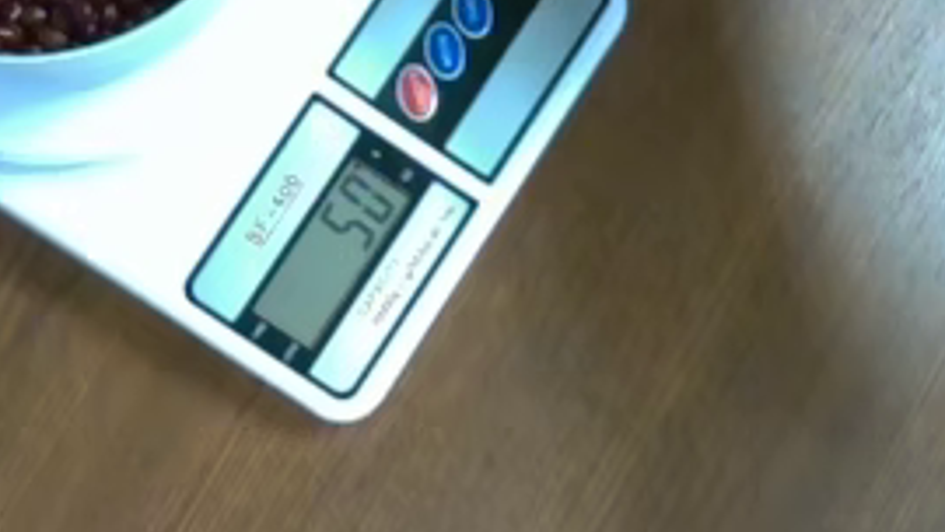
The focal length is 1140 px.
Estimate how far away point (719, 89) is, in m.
0.337
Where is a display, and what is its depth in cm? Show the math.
Pixel: (355, 222)
Edges: (281, 328), (385, 175)
Apparent span = √((385 − 281)² + (328 − 175)²) = 185 px
Actual span ≈ 5.2 cm
Depth = focal length × actual span ÷ apparent span = 1140 × 5.2 ÷ 185 = 32.0 cm
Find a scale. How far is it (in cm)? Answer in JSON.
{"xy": [369, 92], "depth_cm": 31.7}
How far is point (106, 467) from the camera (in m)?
0.328
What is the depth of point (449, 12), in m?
0.321
